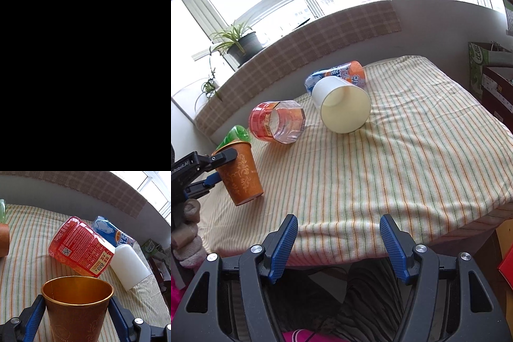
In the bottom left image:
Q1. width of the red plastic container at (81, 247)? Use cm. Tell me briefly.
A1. Maybe 9.3 cm.

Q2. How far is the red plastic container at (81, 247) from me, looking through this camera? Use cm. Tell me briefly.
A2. Roughly 17.3 cm from the viewpoint.

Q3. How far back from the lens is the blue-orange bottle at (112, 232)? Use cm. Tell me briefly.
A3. Close to 28.8 cm.

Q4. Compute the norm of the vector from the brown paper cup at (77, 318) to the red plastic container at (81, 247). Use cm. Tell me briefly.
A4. Roughly 11.1 cm.

